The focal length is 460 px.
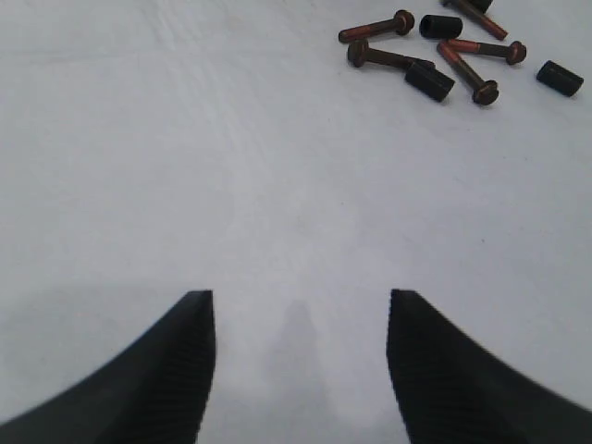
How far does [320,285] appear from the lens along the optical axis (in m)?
0.195

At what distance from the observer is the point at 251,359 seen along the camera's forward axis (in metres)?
0.172

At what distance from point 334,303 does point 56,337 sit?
10.6 cm

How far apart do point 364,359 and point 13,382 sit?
0.124m

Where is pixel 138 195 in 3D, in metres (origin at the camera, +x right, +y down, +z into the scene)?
(-0.072, -0.003, 0.209)

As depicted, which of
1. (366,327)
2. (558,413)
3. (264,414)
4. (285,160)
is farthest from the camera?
(285,160)

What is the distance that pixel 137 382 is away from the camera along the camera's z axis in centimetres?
7.5

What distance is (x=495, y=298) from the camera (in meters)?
0.219

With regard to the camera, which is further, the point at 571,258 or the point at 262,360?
the point at 571,258

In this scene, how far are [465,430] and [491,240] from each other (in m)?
0.171

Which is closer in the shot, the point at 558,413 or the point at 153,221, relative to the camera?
the point at 558,413

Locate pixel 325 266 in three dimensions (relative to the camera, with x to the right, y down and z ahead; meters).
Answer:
(0.012, 0.028, 0.201)

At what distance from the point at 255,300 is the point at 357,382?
50 mm

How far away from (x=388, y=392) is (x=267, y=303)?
0.186ft

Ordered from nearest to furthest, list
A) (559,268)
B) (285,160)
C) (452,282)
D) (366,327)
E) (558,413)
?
(558,413), (366,327), (452,282), (285,160), (559,268)

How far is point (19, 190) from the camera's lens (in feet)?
0.656

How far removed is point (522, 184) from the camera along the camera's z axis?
0.252 meters

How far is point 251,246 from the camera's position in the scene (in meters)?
0.201

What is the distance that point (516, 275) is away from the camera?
0.759ft

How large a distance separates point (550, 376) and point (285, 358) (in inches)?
6.89

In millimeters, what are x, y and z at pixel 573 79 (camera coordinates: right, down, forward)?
(181, -81, 303)

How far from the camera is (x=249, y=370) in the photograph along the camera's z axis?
6.66 inches

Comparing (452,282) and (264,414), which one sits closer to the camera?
(264,414)
